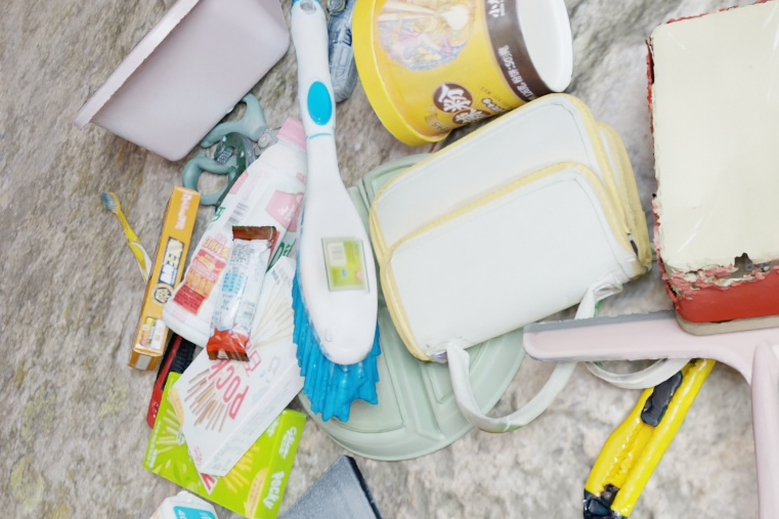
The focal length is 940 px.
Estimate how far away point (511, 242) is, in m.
0.53
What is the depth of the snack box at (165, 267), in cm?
83.3
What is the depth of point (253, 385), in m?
0.70
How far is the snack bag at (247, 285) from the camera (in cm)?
70.0
